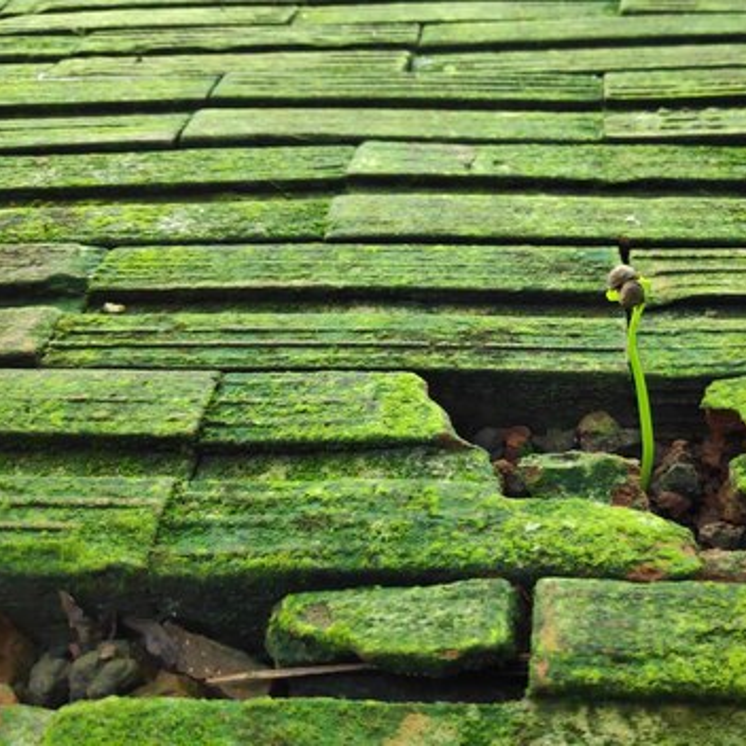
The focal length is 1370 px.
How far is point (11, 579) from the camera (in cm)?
39.4
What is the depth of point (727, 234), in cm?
51.5
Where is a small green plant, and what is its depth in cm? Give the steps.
Location: (634, 308)
Edge pixels: (626, 265), (649, 490)
Apparent size = √((649 − 626)² + (490 − 265)²) = 226 px
Real size ≈ 7.1 cm
Distance from the camera = focal length × real size ÷ apparent size = 1370 × 7.1 ÷ 226 = 43.0 cm
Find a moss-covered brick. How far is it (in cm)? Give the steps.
Location: (342, 344)
Edge pixels: (54, 340), (622, 344)
Apparent size = √((622 − 54)² + (344 − 340)²) = 568 px
Real size ≈ 19.3 cm
Distance from the camera = focal length × real size ÷ apparent size = 1370 × 19.3 ÷ 568 = 46.6 cm
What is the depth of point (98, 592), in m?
0.396
